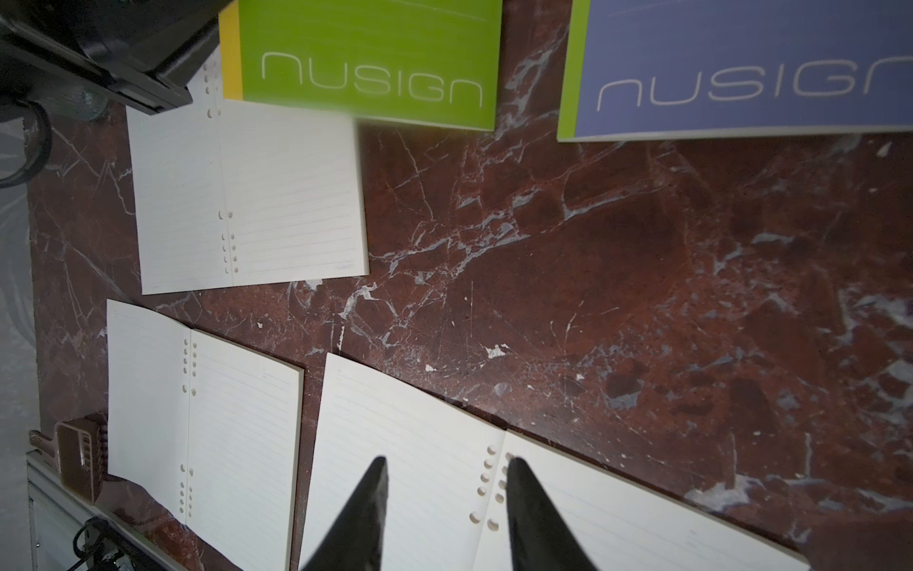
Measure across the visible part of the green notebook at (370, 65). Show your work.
Physical size ≈ 14.9 cm
Edges: (222, 65), (498, 65)
Apparent size = 498 - 222 = 276 px
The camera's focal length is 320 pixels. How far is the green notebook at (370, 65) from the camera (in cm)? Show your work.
Depth = focal length * physical size / apparent size = 320 * 14.9 / 276 = 17.3 cm
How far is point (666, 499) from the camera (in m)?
0.175
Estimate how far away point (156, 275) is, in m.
0.344
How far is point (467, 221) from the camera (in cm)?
21.1
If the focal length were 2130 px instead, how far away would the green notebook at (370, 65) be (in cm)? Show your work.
Depth = focal length * physical size / apparent size = 2130 * 14.9 / 276 = 115.0 cm
